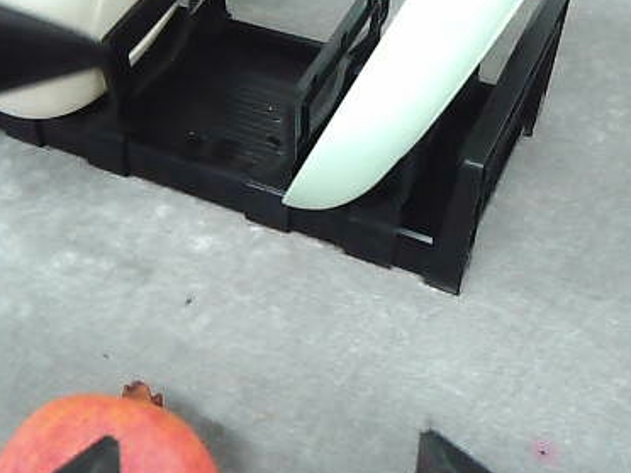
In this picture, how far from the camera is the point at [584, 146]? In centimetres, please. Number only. 38.7
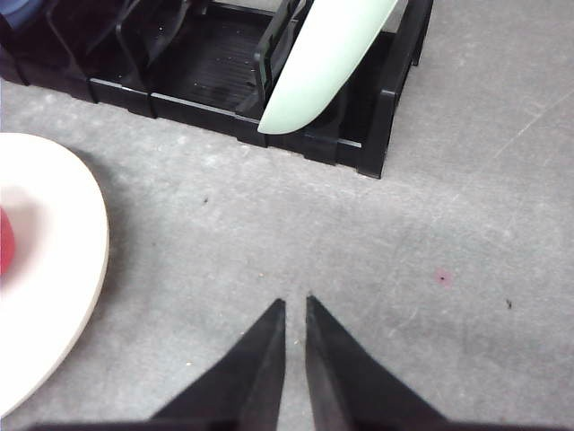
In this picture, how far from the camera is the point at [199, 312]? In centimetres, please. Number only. 23.9
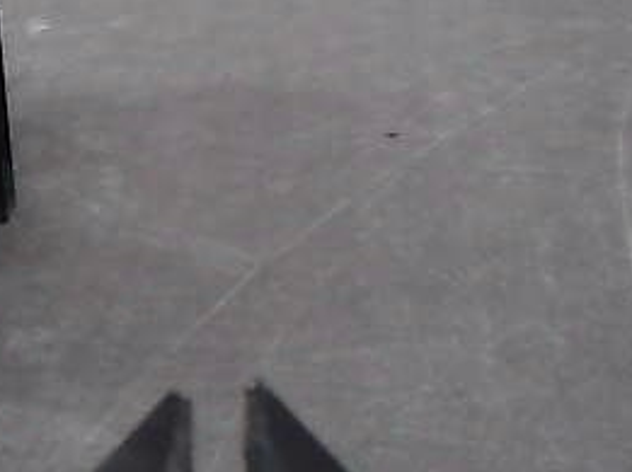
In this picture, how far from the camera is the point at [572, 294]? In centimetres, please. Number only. 37.4
